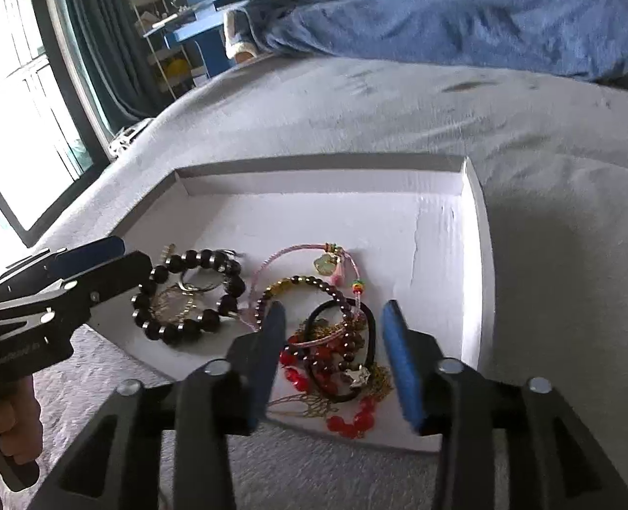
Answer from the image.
more distant of point (474, 241) / point (249, 482)	point (474, 241)
point (280, 488) range from camera (m)	0.111
shallower of point (128, 177) and point (360, 497)	point (360, 497)
point (249, 482) → point (280, 488) length (m)	0.016
depth reading for point (527, 59) (m)	0.470
point (135, 184) depth value (m)	0.397
dist point (360, 497) to point (135, 184) (m)	0.465
